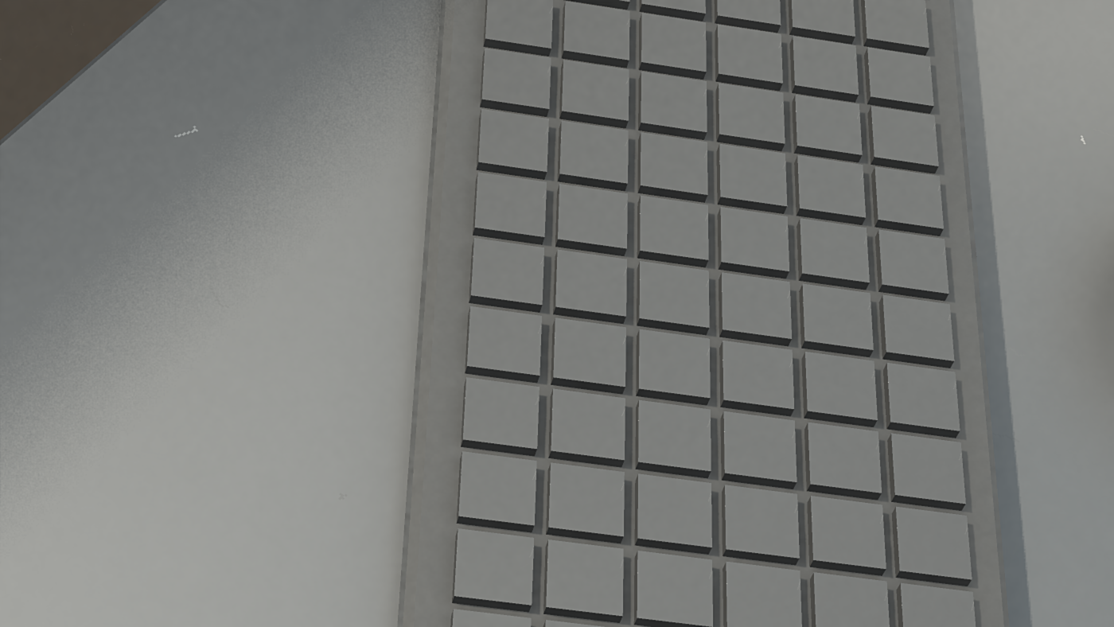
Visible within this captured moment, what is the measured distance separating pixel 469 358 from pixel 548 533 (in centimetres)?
4.4

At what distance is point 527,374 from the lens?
559 mm

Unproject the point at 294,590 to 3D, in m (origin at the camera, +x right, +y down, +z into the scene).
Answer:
(-0.055, 0.058, 0.536)

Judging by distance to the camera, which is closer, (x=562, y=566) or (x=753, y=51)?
(x=562, y=566)

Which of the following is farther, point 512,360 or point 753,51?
point 753,51

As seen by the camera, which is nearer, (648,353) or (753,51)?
(648,353)

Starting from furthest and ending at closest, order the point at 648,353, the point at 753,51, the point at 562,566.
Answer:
the point at 753,51, the point at 648,353, the point at 562,566

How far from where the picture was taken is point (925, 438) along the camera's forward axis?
569 mm

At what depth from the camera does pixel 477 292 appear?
1.865 feet

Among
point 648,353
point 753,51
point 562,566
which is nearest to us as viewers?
point 562,566

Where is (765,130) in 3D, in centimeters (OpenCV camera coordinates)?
(5.0, -4.4, 61.3)

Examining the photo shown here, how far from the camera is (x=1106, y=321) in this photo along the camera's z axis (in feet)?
2.038

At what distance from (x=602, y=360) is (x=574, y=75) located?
82mm

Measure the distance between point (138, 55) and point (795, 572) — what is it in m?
0.201

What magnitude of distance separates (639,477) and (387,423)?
5.8cm

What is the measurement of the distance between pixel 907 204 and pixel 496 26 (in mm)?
107

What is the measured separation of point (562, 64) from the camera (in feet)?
2.011

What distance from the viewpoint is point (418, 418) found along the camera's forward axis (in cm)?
55.2

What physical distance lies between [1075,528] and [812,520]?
71 mm

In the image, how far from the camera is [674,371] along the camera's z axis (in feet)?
1.858

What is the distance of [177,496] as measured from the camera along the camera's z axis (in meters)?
0.544

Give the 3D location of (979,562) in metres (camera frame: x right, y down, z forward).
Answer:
(0.091, 0.054, 0.556)

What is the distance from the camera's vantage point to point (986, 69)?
0.663 m
